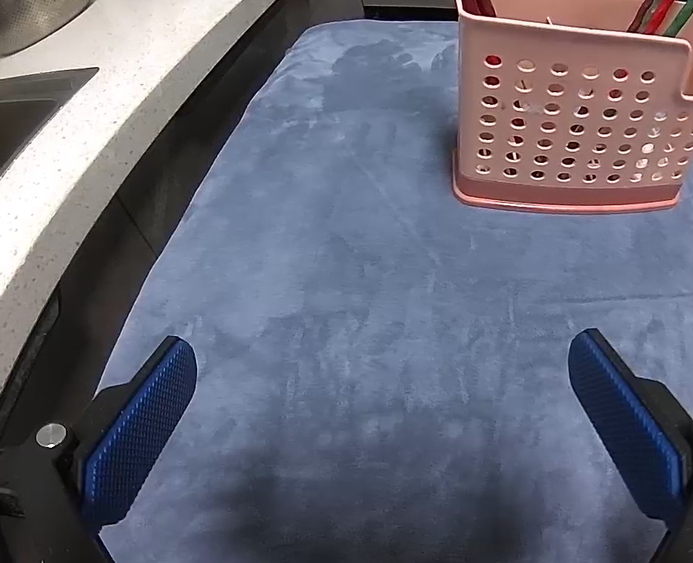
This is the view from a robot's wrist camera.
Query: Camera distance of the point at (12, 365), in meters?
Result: 0.259 m.
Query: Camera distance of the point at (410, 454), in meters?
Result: 0.237 m.
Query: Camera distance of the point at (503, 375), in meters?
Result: 0.251 m.
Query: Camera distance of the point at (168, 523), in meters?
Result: 0.230 m.
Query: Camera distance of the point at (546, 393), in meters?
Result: 0.240 m.
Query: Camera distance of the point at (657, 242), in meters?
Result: 0.275 m.
